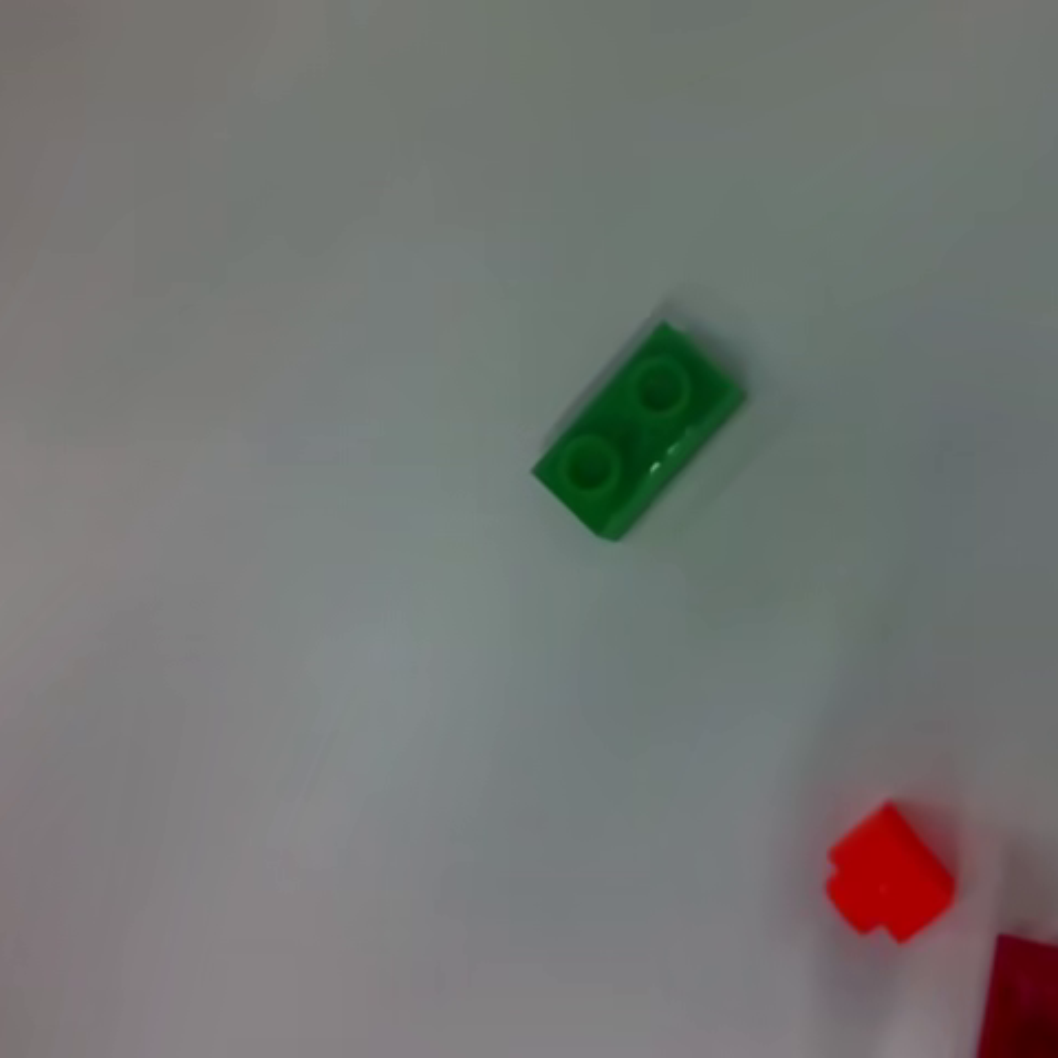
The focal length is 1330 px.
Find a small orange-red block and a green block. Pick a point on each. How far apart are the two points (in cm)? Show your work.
Small orange-red block: pixel (891, 871), depth ~ 19.7 cm
Green block: pixel (640, 430), depth ~ 21.3 cm
Difference across the image ~ 7.6 cm
Depth difference = 21.3 - 19.7 = 1.6 cm
Total distance = sqrt(difference across the image**2 + depth difference**2) = sqrt(7.6**2 + 1.6**2) = 7.8 cm
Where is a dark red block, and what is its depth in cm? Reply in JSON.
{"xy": [1048, 1003], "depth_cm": 19.1}
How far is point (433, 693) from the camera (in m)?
0.225
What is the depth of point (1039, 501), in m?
0.203
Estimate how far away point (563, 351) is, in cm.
22.3
